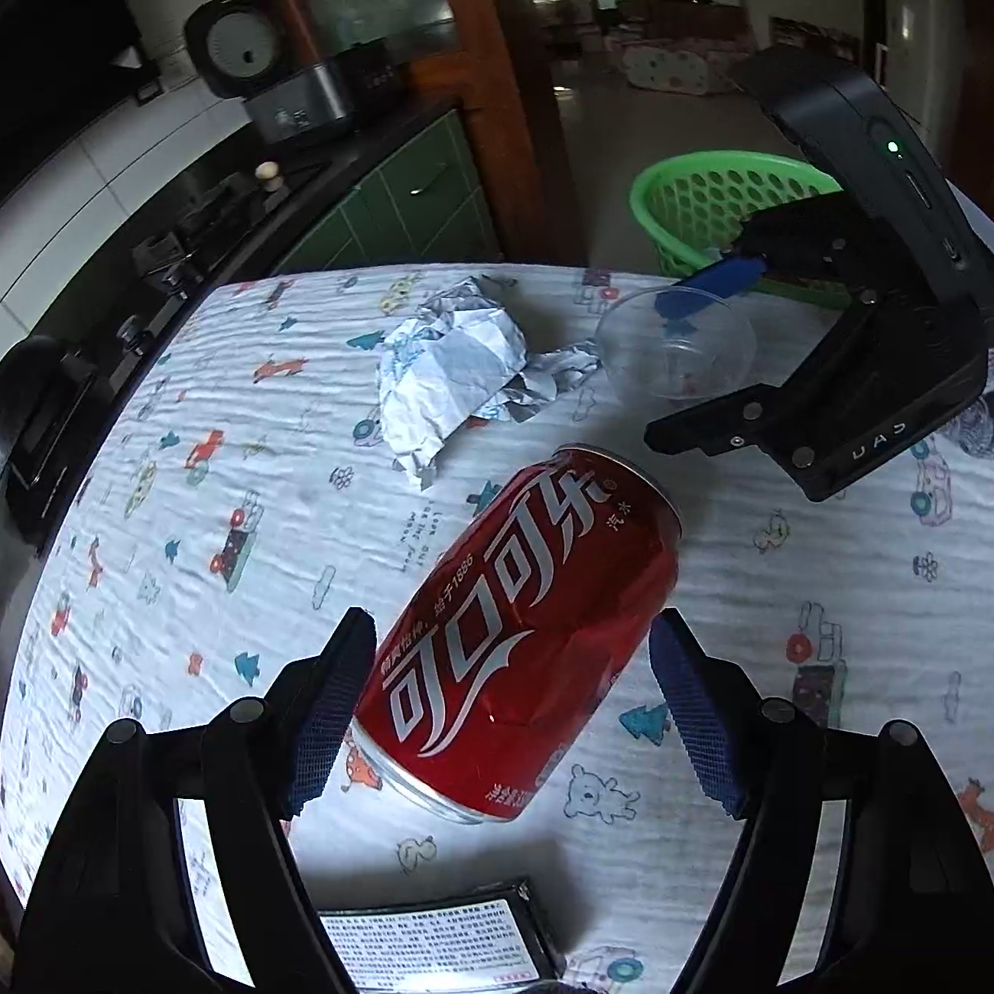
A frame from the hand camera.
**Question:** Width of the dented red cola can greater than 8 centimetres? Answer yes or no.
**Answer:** no

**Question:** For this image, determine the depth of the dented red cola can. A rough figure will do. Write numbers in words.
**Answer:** eleven centimetres

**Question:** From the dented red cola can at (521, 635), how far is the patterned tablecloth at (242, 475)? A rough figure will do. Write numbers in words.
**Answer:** twenty-three centimetres

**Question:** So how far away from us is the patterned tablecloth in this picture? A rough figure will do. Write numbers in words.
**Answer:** twenty-six centimetres

